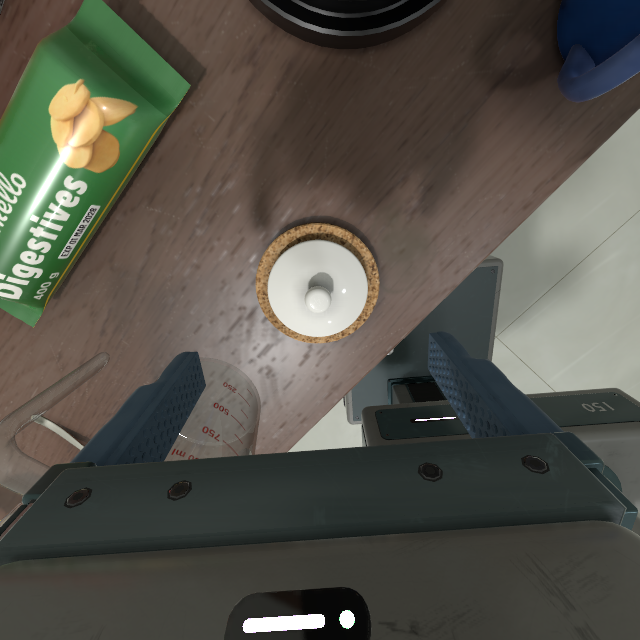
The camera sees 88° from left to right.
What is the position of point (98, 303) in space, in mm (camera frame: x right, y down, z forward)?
(-188, -14, 281)

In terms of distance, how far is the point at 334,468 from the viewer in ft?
0.225

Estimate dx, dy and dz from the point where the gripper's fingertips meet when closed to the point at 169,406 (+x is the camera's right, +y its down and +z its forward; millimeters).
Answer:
(-55, 14, -35)

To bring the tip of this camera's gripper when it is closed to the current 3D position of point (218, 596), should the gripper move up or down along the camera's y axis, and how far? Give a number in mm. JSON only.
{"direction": "down", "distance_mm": 20}

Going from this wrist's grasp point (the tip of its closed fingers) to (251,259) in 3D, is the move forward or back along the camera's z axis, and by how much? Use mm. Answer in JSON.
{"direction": "forward", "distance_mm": 106}

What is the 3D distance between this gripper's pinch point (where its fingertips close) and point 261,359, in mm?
150

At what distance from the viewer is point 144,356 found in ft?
0.983

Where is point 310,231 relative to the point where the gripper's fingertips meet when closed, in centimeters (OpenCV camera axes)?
(-0.5, -8.7, 8.7)

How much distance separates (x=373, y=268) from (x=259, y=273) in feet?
0.296

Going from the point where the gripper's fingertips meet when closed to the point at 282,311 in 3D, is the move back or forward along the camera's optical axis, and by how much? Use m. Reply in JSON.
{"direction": "forward", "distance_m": 0.097}

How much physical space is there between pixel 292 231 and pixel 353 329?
9.5cm

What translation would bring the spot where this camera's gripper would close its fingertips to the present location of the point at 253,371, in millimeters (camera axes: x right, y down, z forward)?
(-59, 28, 144)

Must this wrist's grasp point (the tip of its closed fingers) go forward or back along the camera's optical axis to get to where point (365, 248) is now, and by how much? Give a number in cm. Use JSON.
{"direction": "forward", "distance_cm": 9.3}

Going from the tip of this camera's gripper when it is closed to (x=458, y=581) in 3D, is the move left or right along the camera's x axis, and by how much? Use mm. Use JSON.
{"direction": "right", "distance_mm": 22}

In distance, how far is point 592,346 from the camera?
122.3 centimetres

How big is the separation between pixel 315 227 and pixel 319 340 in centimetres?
9.4

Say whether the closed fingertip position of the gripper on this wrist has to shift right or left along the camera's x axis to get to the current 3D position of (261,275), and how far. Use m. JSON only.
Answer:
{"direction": "left", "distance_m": 0.044}

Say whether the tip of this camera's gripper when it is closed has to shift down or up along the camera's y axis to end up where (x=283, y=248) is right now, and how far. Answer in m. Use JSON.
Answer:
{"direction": "up", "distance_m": 0.075}

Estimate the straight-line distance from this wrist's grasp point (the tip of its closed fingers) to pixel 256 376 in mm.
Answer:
160

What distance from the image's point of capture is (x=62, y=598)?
0.161 ft
